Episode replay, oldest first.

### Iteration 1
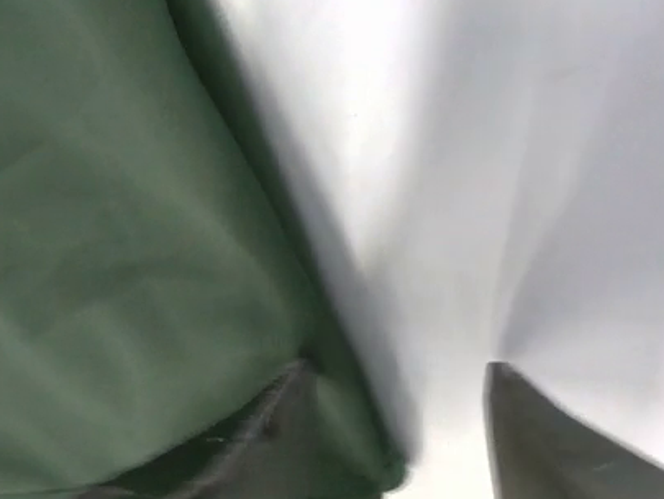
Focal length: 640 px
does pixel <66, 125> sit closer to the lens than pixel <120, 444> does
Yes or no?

yes

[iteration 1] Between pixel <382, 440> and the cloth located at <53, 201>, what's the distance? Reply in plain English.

The estimated distance from the cloth located at <53, 201> to pixel <382, 440> is 11.2 centimeters.


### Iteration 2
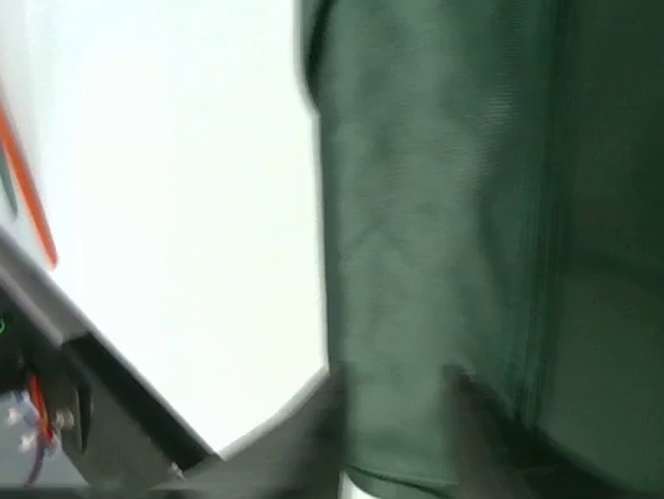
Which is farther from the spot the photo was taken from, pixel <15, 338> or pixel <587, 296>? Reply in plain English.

Of pixel <15, 338> and pixel <587, 296>, the camera is farther from pixel <15, 338>.

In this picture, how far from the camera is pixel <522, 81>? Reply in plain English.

Seen from the camera, pixel <522, 81> lies at a depth of 17.0 centimeters.

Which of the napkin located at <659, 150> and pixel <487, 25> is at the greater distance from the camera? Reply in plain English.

Seen from the camera, of the napkin located at <659, 150> and pixel <487, 25> the further one is pixel <487, 25>.

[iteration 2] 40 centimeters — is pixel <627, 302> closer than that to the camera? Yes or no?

yes

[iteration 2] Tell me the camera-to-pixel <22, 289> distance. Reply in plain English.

From where the picture was taken, pixel <22, 289> is about 50.3 centimeters away.

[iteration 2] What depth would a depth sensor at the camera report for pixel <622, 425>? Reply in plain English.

The camera sees pixel <622, 425> at a depth of 16.6 centimeters.

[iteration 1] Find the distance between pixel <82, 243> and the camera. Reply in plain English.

In camera coordinates, pixel <82, 243> has a depth of 18.5 centimeters.

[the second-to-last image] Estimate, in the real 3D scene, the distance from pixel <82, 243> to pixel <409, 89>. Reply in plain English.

distance from pixel <82, 243> to pixel <409, 89> is roughly 10.1 centimeters

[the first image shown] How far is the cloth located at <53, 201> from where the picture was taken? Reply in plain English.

Looking through the camera, the cloth located at <53, 201> is about 18.5 centimeters away.

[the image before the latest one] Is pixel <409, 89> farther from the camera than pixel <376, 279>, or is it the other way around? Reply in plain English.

Of pixel <409, 89> and pixel <376, 279>, the one with the larger depth is pixel <376, 279>.

